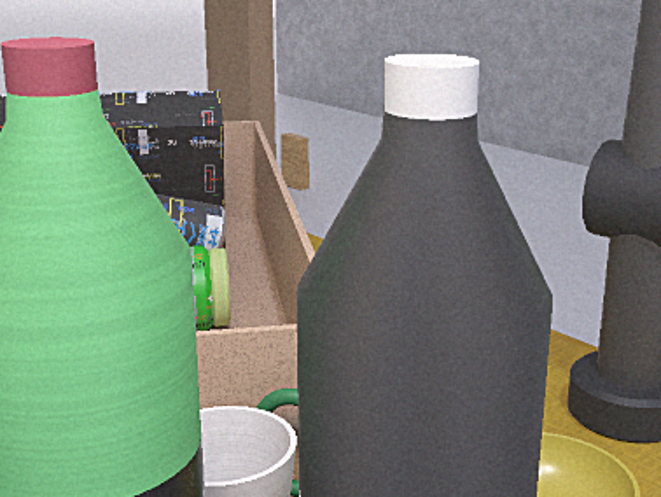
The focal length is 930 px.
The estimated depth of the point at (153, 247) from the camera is 331 mm.
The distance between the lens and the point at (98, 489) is 336 mm.
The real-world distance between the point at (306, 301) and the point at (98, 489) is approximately 104 mm.
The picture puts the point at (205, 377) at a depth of 564 mm.
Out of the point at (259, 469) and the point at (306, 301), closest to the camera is the point at (306, 301).
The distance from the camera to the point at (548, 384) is 746 mm.
